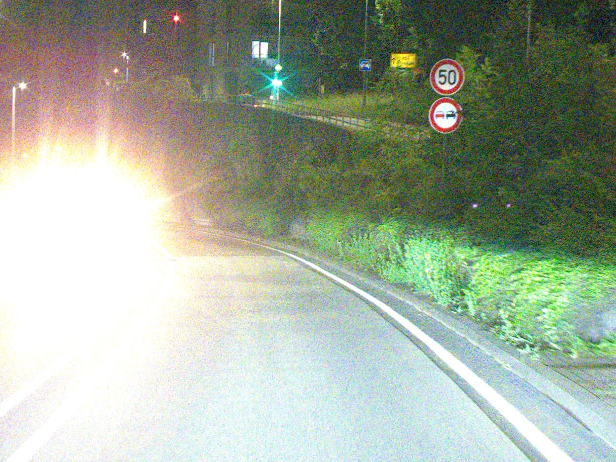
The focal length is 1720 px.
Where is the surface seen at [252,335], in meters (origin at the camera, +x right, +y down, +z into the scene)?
(-0.60, 1.12, 18.55)

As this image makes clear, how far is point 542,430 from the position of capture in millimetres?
11082

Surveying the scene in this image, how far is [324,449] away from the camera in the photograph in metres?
10.2

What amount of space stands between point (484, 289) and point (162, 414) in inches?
474

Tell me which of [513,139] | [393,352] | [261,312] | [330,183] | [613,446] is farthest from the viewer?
[330,183]

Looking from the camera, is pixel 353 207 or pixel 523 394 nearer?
pixel 523 394

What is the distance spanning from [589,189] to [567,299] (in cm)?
189

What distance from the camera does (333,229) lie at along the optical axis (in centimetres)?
4384

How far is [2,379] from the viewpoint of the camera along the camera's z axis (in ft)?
46.2

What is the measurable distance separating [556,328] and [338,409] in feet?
15.8

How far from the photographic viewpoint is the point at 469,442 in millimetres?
10597

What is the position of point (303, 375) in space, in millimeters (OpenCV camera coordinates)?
(-40, 1203, 14398)

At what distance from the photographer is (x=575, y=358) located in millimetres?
14536

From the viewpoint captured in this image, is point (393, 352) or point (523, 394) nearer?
point (523, 394)

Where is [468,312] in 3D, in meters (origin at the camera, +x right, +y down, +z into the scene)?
(1.87, 0.94, 20.04)

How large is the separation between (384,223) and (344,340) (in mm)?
19540

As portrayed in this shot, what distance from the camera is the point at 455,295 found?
21.3 metres

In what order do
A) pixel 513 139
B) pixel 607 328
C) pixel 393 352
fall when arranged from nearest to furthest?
pixel 607 328 → pixel 393 352 → pixel 513 139

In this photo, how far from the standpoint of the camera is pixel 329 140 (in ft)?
177

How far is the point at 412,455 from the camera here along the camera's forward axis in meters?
10.0

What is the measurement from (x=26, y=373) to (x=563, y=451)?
589cm

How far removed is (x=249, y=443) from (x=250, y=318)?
1054 cm

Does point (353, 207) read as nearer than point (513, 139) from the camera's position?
No
